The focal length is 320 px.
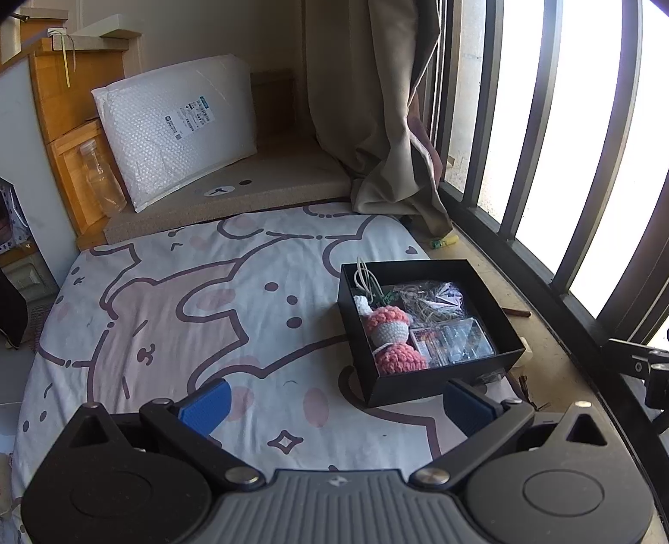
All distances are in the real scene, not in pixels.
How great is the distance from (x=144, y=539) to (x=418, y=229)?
0.741 metres

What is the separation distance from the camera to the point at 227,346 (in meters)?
0.398

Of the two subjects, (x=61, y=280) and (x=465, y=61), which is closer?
(x=465, y=61)

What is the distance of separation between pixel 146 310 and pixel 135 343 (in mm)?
65

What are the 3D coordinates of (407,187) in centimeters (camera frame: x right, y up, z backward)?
(14.7, 17.3, -62.9)

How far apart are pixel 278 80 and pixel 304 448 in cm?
106.5

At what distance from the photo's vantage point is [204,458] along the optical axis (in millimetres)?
61

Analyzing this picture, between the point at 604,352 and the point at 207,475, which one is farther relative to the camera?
the point at 604,352

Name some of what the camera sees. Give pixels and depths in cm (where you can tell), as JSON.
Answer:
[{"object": "clear plastic case", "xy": [456, 339]}, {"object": "pink crocheted doll", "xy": [392, 337], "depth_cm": 36.7}, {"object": "cartoon-print cushion", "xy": [187, 303], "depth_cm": 45.6}, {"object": "black open box", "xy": [441, 382]}, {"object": "yellow-green marker", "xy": [444, 241], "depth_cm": 69.4}, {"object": "bubble-wrap parcel", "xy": [178, 130], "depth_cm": 64.2}]

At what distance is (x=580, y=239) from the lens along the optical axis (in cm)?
35.7

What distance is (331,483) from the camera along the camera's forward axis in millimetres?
54

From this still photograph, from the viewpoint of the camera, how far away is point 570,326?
1.243 ft

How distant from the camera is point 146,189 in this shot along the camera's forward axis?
2.009ft

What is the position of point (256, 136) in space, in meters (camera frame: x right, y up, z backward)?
(-0.226, 0.401, -0.870)

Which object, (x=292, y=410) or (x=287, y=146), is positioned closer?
(x=292, y=410)

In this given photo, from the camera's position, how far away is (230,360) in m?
0.381

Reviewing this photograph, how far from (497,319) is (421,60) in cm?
48.6

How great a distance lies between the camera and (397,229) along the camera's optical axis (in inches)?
24.93
